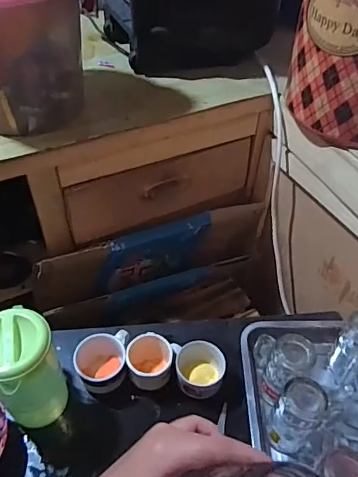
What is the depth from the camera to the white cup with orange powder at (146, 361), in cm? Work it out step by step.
Edges: (149, 332), (149, 390)
Actual size across the view: about 10.3 cm
Size in pixels = 390 - 332 = 58 px
Focal length: about 450 px
Distance from the camera = focal length * actual size / size in pixels = 450 * 10.3 / 58 = 79.9 cm
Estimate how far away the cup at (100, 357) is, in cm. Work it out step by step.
Edges: (100, 333), (100, 394)
Actual size across the view: about 10.9 cm
Size in pixels = 394 - 333 = 61 px
Distance from the camera = focal length * actual size / size in pixels = 450 * 10.9 / 61 = 80.4 cm
